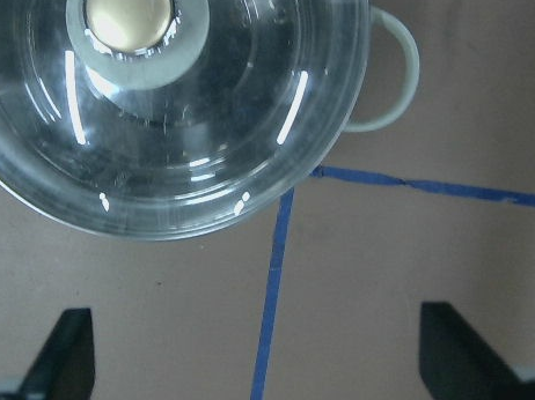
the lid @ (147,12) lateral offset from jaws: left: 4 centimeters
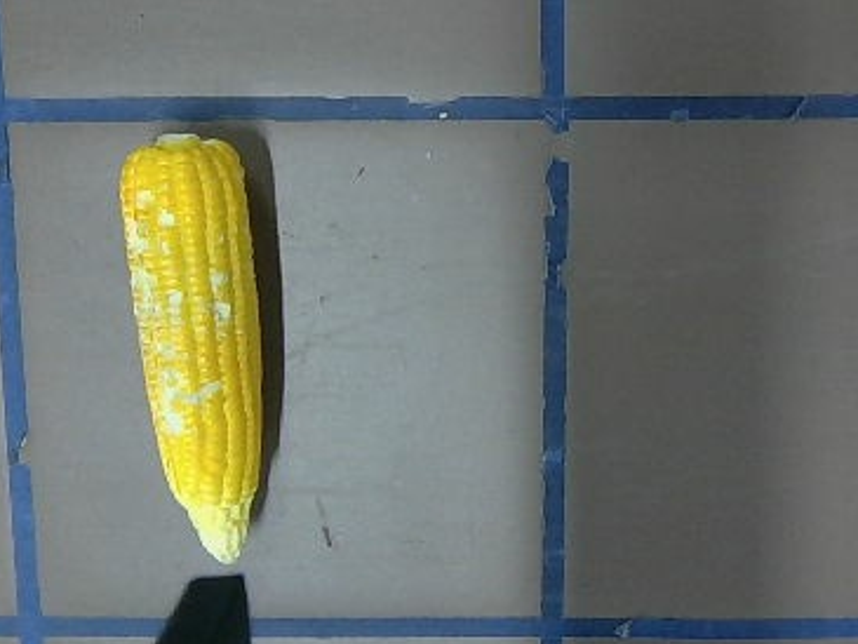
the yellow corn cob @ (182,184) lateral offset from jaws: left: 14 centimeters
